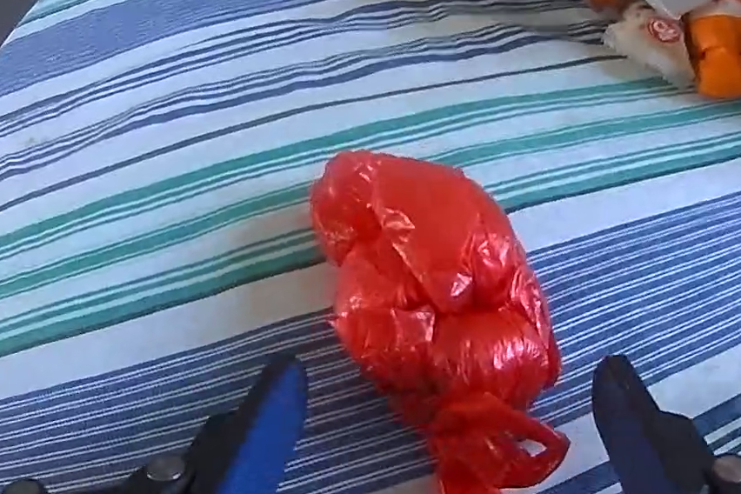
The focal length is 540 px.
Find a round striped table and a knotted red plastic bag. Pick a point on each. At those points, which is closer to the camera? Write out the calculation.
Round striped table: at (152, 103), depth ≈ 21.3 cm
Knotted red plastic bag: at (435, 303), depth ≈ 12.6 cm
Comparison: 12.6 < 21.3
Closer to the camera: knotted red plastic bag
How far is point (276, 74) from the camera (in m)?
0.227
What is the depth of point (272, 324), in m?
0.162
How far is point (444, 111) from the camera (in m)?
0.220
